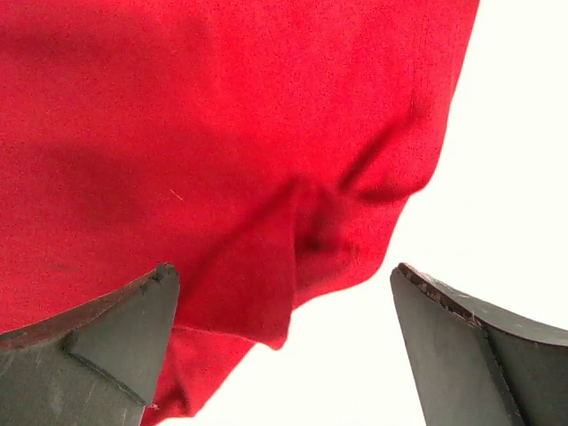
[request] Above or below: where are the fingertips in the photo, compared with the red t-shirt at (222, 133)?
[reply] below
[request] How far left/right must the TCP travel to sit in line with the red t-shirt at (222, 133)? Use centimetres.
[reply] 3.0 centimetres left
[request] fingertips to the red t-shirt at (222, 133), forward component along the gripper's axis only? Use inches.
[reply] 2.5 inches
